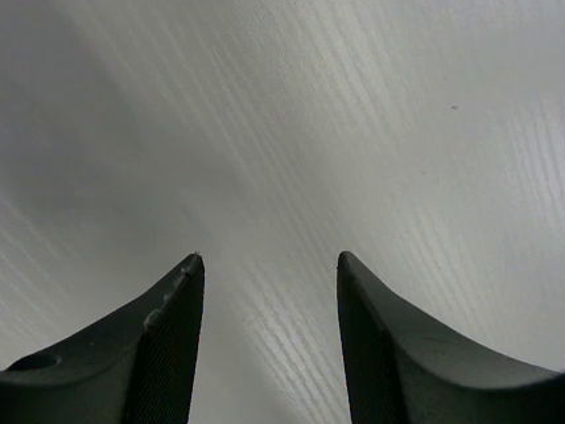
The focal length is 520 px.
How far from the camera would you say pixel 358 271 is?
131 millimetres

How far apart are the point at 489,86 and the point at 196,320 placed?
0.438 ft

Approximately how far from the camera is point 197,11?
141 mm

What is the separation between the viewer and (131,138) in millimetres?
153

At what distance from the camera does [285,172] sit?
0.176 metres

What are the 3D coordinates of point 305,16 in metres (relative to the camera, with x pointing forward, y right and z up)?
(0.152, 0.007, 0.058)

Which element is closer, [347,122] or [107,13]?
[107,13]

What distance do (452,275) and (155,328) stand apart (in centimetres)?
17.0

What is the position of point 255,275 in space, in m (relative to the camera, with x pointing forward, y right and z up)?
(0.194, -0.010, -0.024)

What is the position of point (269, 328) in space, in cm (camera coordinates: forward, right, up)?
(21.0, -0.5, -4.7)

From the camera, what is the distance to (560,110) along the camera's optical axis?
204mm

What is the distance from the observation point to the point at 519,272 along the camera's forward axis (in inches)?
9.65

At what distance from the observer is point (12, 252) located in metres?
0.158

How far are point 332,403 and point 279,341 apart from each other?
55mm

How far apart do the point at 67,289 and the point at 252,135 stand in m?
0.080

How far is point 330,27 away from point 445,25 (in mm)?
41

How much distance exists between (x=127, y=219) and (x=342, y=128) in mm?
77

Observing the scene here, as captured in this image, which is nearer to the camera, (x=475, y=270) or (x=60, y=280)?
(x=60, y=280)

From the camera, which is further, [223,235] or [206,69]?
[223,235]

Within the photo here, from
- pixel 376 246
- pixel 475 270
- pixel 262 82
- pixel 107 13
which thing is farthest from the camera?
pixel 475 270

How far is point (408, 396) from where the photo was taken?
7.1cm

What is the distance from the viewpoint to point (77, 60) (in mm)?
137

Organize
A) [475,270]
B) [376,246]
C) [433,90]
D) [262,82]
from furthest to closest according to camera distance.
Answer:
[475,270]
[376,246]
[433,90]
[262,82]
